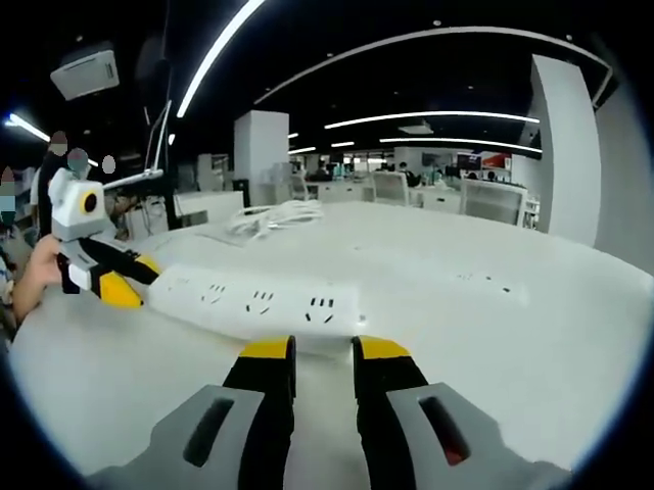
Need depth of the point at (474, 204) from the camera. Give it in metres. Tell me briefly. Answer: Roughly 1.06 m from the viewpoint.
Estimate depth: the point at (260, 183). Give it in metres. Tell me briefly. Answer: About 4.50 m from the camera.
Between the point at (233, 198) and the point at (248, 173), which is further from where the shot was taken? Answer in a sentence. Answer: The point at (248, 173) is more distant.
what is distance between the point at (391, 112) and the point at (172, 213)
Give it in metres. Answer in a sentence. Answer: The distance is about 4.88 m.
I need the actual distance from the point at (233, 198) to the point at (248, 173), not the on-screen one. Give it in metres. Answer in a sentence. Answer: I get 2.70 m.
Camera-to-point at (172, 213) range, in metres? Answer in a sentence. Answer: That's 0.74 m.
